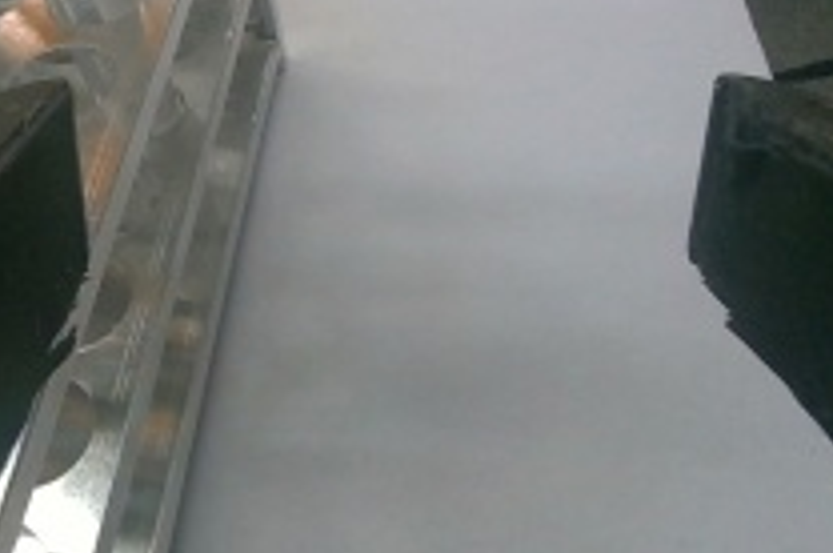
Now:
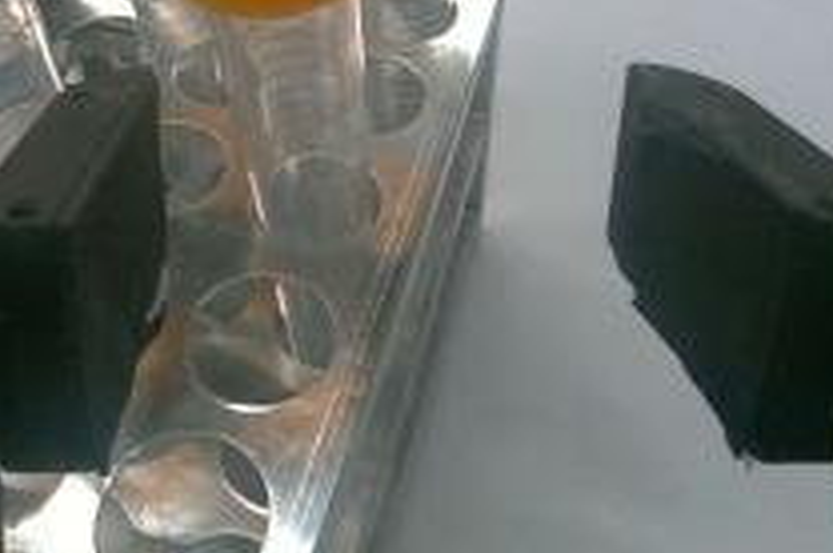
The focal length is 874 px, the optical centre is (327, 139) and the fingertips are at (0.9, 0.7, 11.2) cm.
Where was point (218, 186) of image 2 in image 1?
[18, 0]
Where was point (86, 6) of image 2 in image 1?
out of view
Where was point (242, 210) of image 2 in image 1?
[38, 11]
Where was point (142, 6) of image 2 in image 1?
out of view
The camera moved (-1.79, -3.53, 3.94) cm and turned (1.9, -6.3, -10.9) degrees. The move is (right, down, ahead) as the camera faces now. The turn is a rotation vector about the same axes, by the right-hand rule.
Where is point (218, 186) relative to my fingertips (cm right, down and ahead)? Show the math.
Match in image 1: (18, 0)
Lens distortion: small
With the camera's turn undone = (18, 0) rotated by (-1.9, 6.3, 10.9) degrees = (151, -12)
Disparity in y = -12 - 186 = -198 px
Pixels from centre = -12 - 139 = -151 px
Depth = (focal length * move down - pixels from centre * move ahead) / disparity = (874 * (-3.53) - (-151) * 3.94) / (-198) = (-3085.22 - (-594.94)) / (-198) = -2490.28 / (-198) = 12.6 cm
Right of the camera = (x - centre x) * depth / focal length = (218 - 327) * 12.6 / 874 = -1.6 cm
Down from the camera = (y - centre y) * depth / focal length = (186 - 139) * 12.6 / 874 = 0.7 cm
From the fingertips = (right, down, depth) - fingertips = (-1.6, 0.7, 12.6) - (0.9, 0.7, 11.2) = (-2.5, 0.0, 1.4) cm
Would closing now pinch that exact spot? maybe
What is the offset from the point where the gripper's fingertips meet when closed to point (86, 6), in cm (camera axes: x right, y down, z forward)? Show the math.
Match in image 1: out of view, so can't triangulate
Depth ~ 16.2 cm
Right of the camera = (x - centre x) * depth / focal length = (86 - 327) * 16.2 / 874 = -4.5 cm
Down from the camera = (y - centre y) * depth / focal length = (6 - 139) * 16.2 / 874 = -2.5 cm
From the fingertips = (right, down, depth) - fingertips = (-4.5, -2.5, 16.2) - (0.9, 0.7, 11.2) = (-5.4, -3.2, 5.0) cm
Would closing now pinch that exact spot? no
